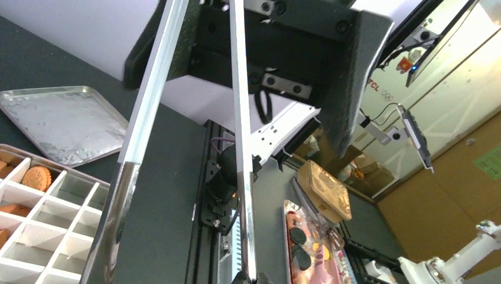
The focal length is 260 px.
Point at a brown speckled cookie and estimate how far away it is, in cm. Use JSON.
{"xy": [37, 180], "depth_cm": 33.8}
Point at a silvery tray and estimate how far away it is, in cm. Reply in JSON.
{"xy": [74, 125], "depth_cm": 49.1}
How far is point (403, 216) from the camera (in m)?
3.214
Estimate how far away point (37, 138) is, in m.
0.427
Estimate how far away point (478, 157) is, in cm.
283.7
